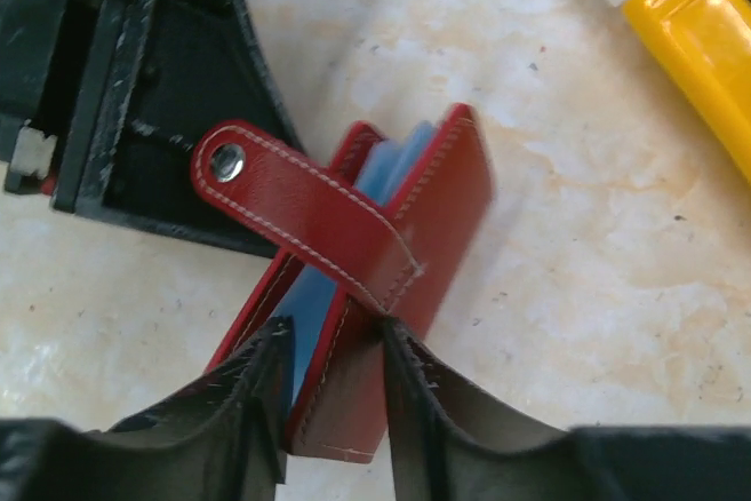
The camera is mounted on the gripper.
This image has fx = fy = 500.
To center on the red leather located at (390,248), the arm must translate right.
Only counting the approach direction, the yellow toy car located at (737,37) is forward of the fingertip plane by 0.084 m.
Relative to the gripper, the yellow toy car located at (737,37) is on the right.
